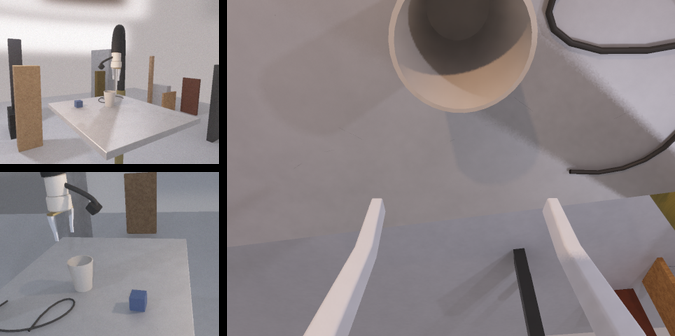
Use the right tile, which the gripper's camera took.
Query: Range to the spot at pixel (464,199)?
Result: Around 15.5 in.
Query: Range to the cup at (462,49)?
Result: Around 9.0 in.
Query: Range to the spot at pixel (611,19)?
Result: Around 9.2 in.
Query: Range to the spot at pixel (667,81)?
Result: Around 10.7 in.
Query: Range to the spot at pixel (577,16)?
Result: Around 9.1 in.
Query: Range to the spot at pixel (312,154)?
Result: Around 13.0 in.
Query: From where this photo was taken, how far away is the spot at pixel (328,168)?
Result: 13.7 in.
